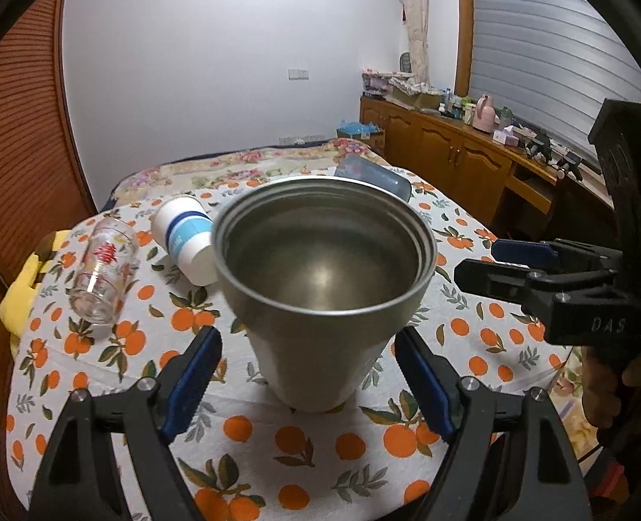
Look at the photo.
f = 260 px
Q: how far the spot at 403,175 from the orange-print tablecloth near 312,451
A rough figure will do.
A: 19 inches
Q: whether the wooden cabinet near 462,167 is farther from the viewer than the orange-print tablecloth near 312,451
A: yep
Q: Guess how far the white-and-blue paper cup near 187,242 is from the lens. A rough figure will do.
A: 9 inches
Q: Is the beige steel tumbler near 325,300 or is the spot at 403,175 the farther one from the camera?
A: the spot at 403,175
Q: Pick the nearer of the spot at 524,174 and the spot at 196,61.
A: the spot at 524,174
